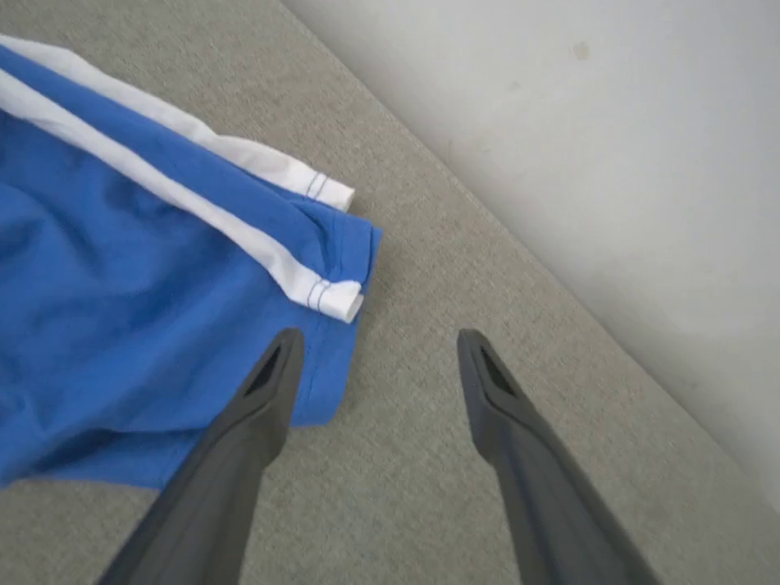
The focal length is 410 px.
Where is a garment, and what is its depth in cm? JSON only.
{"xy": [65, 282], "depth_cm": 15.6}
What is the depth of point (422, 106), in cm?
34.1
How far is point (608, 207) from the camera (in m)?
0.286
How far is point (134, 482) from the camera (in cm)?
15.5
